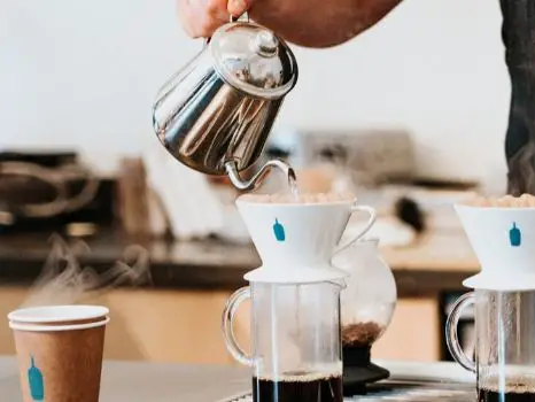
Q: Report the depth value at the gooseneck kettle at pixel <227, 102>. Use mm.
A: Around 2244 mm.
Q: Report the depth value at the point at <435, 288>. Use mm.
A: Around 3649 mm.
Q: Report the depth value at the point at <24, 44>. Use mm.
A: Around 4526 mm.
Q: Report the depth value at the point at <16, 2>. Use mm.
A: Around 4512 mm.
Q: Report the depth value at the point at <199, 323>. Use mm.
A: Around 3817 mm.
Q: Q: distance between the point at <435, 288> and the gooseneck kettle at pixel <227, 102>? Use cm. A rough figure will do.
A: 143 cm or so.
